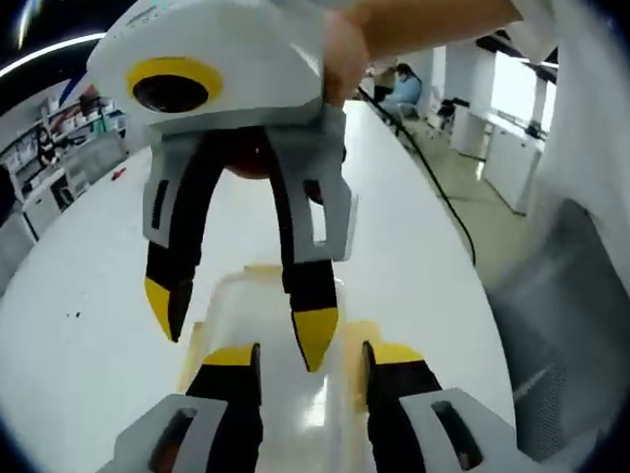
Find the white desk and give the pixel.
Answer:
[80,290]

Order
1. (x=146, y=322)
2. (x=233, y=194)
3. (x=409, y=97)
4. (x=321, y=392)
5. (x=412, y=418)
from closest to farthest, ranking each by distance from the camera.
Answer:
(x=412, y=418) < (x=321, y=392) < (x=146, y=322) < (x=233, y=194) < (x=409, y=97)

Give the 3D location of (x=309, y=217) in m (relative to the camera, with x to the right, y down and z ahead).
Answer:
(-0.002, -0.008, 0.093)

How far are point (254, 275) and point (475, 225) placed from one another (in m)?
2.146

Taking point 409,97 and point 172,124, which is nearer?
point 172,124

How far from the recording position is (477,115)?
2.427m

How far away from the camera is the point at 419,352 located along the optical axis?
0.641ft

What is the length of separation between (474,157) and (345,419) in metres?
4.027

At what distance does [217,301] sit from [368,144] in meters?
0.617

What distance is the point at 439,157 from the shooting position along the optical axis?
2.893 metres

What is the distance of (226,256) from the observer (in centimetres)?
30.2

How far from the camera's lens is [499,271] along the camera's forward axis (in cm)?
23.9

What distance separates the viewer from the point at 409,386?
0.061 metres

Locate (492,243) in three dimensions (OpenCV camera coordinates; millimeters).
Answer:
(1541, 61, 1556)

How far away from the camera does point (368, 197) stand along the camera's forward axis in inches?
16.33

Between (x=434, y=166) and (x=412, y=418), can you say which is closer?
(x=412, y=418)

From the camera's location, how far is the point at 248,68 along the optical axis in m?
0.044

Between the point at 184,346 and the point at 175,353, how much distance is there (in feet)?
0.047
